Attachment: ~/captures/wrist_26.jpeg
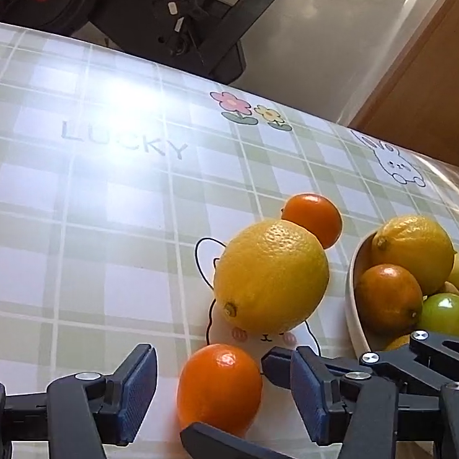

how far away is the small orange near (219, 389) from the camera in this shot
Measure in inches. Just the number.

6.8

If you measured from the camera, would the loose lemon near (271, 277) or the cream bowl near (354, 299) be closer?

loose lemon

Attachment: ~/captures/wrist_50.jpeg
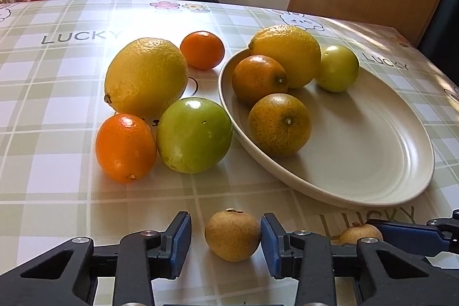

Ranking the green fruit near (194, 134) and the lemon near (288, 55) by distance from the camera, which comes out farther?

lemon

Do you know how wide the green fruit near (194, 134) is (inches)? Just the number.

1.7

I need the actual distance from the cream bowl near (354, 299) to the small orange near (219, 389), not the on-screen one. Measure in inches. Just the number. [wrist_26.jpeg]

4.8

